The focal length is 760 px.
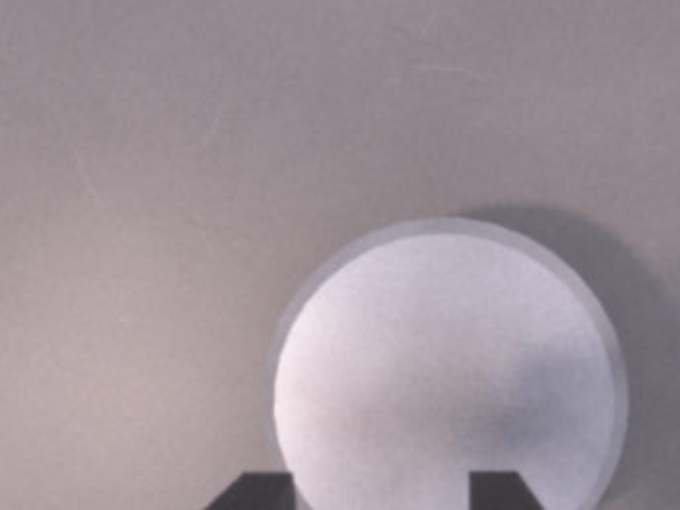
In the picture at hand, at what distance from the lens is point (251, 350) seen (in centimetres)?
21.2

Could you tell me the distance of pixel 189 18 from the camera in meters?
0.218

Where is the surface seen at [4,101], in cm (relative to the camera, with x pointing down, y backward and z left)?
(-4.1, -22.6, 9.0)

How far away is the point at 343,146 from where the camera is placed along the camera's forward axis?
0.689 feet

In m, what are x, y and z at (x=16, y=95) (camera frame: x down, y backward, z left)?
(-0.043, -0.225, 0.087)

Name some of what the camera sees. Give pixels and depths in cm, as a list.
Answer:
- can (439, 391): 16.9 cm

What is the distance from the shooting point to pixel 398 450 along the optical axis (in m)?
0.170

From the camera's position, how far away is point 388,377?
0.561 feet

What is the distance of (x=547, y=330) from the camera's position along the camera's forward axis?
166mm

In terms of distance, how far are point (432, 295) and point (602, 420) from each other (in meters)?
0.048

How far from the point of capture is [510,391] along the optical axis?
0.166m

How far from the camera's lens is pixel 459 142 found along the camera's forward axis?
0.673 ft
